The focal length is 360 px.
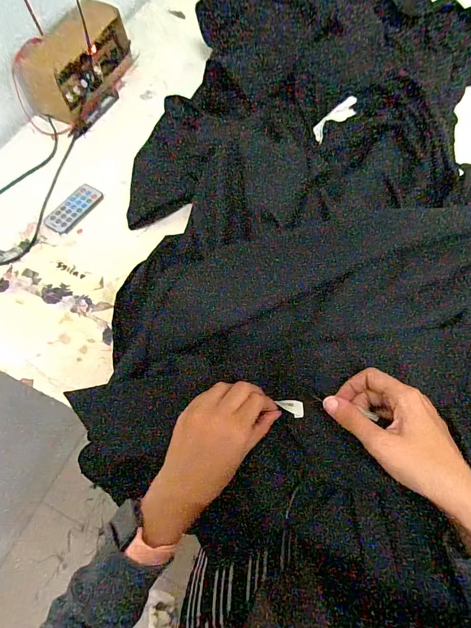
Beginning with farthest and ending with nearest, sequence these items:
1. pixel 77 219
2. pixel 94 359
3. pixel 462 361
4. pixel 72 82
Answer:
1. pixel 72 82
2. pixel 77 219
3. pixel 94 359
4. pixel 462 361

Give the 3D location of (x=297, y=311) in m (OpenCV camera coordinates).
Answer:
(0.073, -0.002, 0.413)

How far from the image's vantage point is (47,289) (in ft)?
1.534

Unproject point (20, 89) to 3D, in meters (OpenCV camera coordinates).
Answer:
(-0.323, -0.335, 0.578)

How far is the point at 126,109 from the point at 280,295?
0.433 meters

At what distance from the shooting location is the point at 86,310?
1.480 feet

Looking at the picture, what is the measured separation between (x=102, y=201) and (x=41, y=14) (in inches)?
12.39

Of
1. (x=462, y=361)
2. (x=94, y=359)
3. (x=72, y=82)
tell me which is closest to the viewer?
(x=462, y=361)

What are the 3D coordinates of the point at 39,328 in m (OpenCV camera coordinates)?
(-0.240, 0.020, 0.444)

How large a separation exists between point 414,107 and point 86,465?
1.806 ft

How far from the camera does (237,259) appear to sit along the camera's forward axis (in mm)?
434

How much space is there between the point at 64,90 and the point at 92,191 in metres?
0.178

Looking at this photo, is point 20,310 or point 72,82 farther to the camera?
point 72,82

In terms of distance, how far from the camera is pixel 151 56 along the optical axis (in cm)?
65.6

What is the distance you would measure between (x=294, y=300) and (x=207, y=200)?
0.163 meters

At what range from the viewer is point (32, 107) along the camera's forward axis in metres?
0.593

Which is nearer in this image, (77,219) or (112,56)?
(77,219)

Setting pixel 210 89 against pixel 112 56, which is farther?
pixel 112 56

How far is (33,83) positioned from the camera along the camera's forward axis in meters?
0.570

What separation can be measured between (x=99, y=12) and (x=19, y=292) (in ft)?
1.517

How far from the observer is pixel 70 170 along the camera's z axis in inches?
22.11

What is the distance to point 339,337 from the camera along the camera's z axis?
39.4 cm

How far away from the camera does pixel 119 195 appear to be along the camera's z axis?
0.533 m
